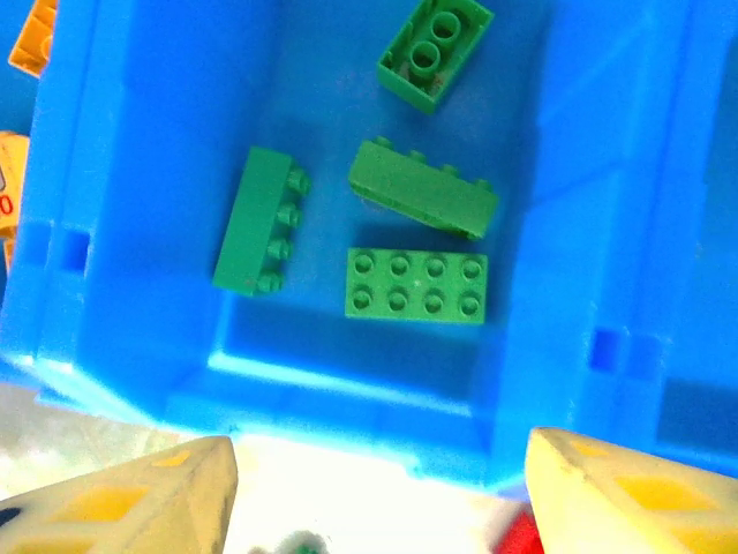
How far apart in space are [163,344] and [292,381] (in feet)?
0.234

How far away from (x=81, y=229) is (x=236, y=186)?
0.095m

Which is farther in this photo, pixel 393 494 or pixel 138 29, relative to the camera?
pixel 393 494

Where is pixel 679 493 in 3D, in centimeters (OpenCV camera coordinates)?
(4.7, 3.3, 6.8)

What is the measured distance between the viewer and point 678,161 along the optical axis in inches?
4.42

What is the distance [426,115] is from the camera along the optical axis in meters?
0.221

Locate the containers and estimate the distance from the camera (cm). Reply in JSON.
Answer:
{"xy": [105, 173], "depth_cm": 11.9}

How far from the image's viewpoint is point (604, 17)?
0.142 m

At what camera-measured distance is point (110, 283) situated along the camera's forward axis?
0.128 metres

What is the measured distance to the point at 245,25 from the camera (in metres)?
0.187

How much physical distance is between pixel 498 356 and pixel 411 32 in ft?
0.491

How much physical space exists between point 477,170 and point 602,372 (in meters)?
0.132

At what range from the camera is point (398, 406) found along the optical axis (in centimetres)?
20.5

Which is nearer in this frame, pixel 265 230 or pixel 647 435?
pixel 647 435

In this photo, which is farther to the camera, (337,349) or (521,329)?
(337,349)

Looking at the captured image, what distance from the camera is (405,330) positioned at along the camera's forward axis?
0.224 meters

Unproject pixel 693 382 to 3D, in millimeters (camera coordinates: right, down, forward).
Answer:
(158, 52, 218)

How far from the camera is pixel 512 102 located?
0.219 meters
